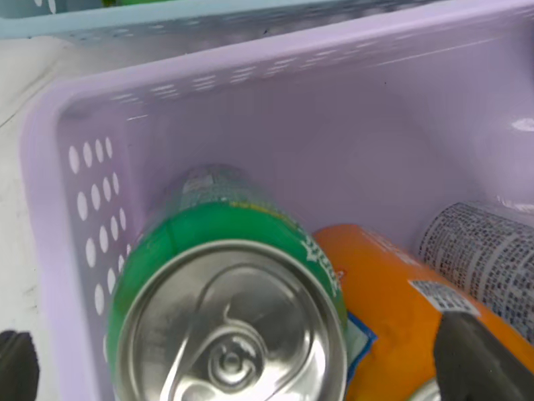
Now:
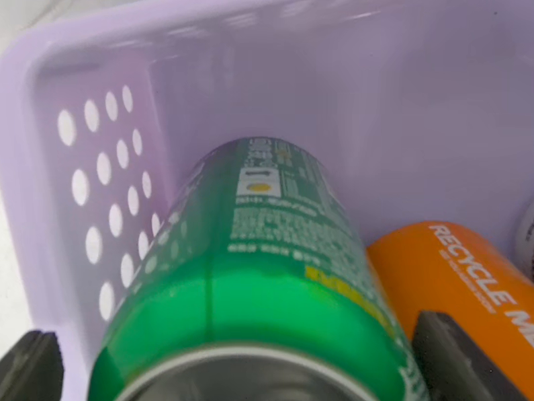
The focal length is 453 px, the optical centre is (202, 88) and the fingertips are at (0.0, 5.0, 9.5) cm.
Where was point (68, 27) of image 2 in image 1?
[85, 82]
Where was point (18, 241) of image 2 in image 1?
[41, 246]
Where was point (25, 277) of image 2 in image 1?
[43, 272]
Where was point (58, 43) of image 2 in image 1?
[78, 93]
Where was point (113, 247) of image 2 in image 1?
[102, 260]
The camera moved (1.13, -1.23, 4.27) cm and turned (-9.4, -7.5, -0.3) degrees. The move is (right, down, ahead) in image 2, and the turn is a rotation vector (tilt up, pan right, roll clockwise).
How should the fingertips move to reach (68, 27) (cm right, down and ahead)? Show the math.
Match in image 1: (85, 82)
Lens distortion: small
Without the rotation = (85, 82) rotated by (9.4, 7.5, 0.3) degrees = (146, 7)
Parallax in x = 146 - 68 = 78 px
Pixels from centre = 146 - 202 = -56 px
Depth = (focal length * move right - pixels from centre * move ahead) / parallax = (453 * 1.13 - (-56) * 4.27) / 78 = (511.89 - (-239.12)) / 78 = 751.01 / 78 = 9.6 cm
Right of the camera = (x - centre x) * depth / focal length = (68 - 202) * 9.6 / 453 = -2.8 cm
Down from the camera = (y - centre y) * depth / focal length = (27 - 88) * 9.6 / 453 = -1.3 cm
From the fingertips = (right, down, depth) - fingertips = (-2.8, -1.3, 9.6) - (0.0, 5.0, 9.5) = (-2.8, -6.3, 0.1) cm
Between the fingers? no
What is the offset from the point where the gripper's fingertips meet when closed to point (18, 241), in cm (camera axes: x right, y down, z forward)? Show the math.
Match in image 1: (41, 246)
Lens distortion: small
Without the rotation = (41, 246) rotated by (9.4, 7.5, 0.3) degrees = (110, 162)
Parallax in x = 110 - 18 = 92 px
Pixels from centre = 110 - 202 = -92 px
Depth = (focal length * move right - pixels from centre * move ahead) / parallax = (453 * 1.13 - (-92) * 4.27) / 92 = (511.89 - (-392.84)) / 92 = 904.73 / 92 = 9.8 cm
Right of the camera ≈ -4.0 cm
Down from the camera ≈ 3.1 cm
From the fingertips = (right, down, depth) - fingertips = (-4.0, 3.1, 9.8) - (0.0, 5.0, 9.5) = (-4.0, -1.9, 0.3) cm
Between the fingers? maybe
